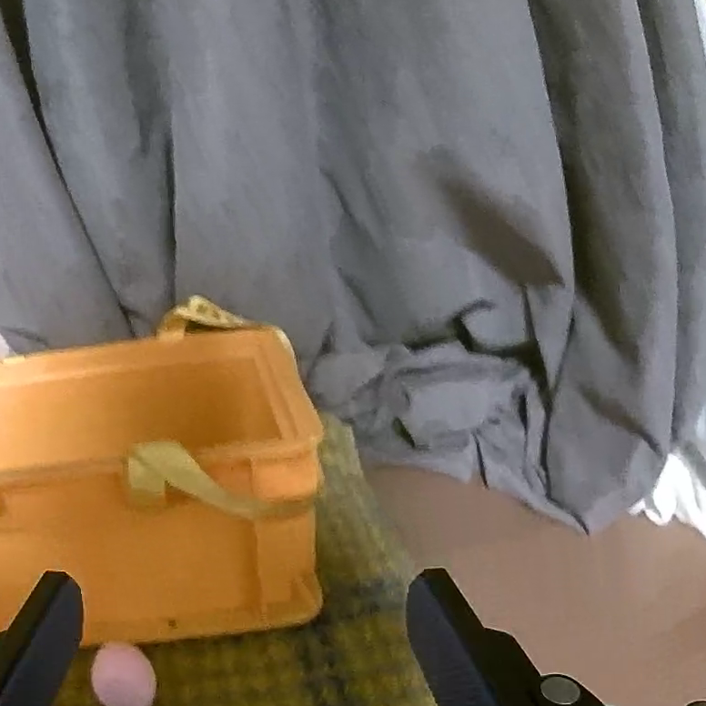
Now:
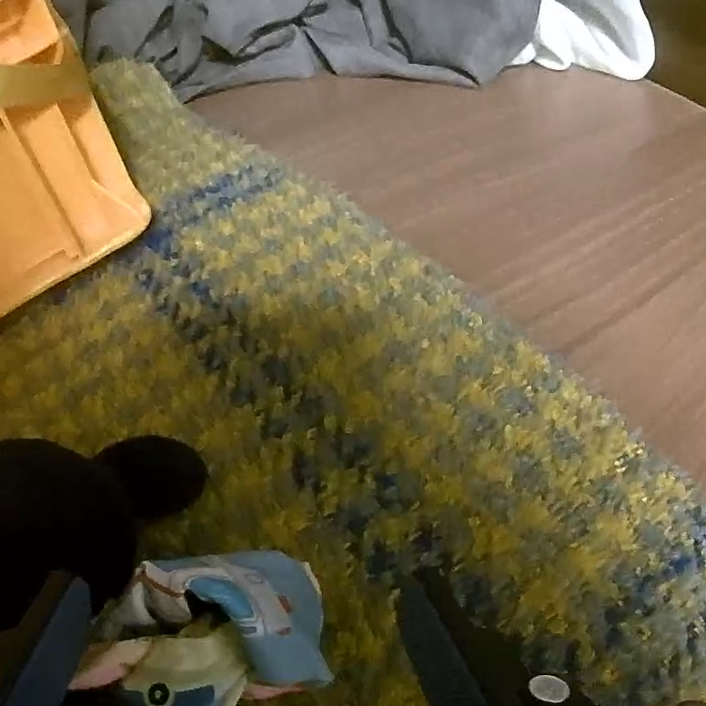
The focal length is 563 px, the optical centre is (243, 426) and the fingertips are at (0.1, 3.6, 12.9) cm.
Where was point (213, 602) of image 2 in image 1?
out of view
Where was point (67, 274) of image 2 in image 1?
[250, 628]
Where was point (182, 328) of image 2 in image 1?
out of view
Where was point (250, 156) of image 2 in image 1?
[401, 566]
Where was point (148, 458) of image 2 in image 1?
out of view
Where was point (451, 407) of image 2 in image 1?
out of view
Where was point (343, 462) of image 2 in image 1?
out of view
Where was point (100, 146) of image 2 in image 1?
[304, 543]
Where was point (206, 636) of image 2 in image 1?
out of view
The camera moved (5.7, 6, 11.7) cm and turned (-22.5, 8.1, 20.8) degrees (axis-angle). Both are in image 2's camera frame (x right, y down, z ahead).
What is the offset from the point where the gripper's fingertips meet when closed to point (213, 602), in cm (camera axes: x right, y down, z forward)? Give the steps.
In image 1: out of view, so can't triangulate
Estimated depth ≈ 11.4 cm
Right of the camera = (x - centre x) * depth / focal length = (213 - 243) * 11.4 / 563 = -0.6 cm
Down from the camera = (y - centre y) * depth / focal length = (602 - 426) * 11.4 / 563 = 3.6 cm
Offset = (right, down, depth) - fingertips = (-0.6, 3.6, 11.4) - (0.1, 3.6, 12.9) = (-0.7, 0.0, -1.5) cm
Would the fingertips close on that exact spot? yes
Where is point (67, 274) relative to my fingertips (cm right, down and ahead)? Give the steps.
In image 1: (250, 628)
Lens distortion: too large to triangulate
Estimated depth ≈ 24.4 cm
Right of the camera ≈ -8.1 cm
Down from the camera ≈ -7.0 cm
Offset = (right, down, depth) - fingertips = (-8.1, -7.0, 24.4) - (0.1, 3.6, 12.9) = (-8.2, -10.6, 11.5) cm
Would the fingertips close on that exact spot? no
